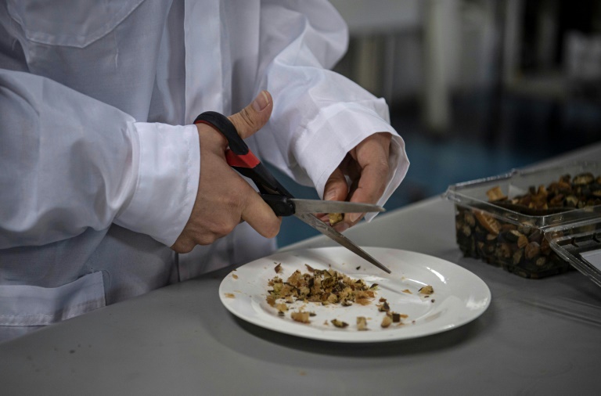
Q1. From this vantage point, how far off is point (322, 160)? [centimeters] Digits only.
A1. 87

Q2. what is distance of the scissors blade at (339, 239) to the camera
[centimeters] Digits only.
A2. 82

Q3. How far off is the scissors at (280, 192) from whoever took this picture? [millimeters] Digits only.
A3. 824

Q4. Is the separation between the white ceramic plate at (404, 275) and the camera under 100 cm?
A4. Yes

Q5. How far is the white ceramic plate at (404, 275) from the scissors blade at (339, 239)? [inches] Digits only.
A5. 3

